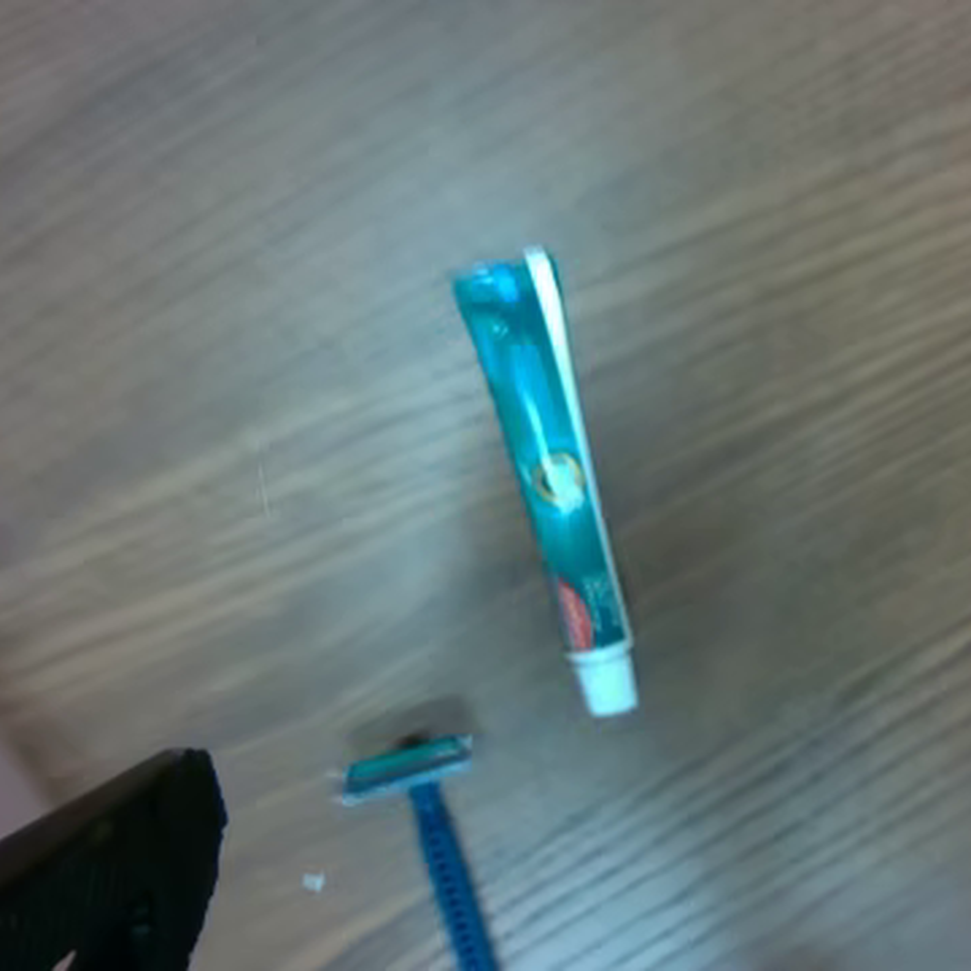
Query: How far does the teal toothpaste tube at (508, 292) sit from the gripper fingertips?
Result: about 209mm
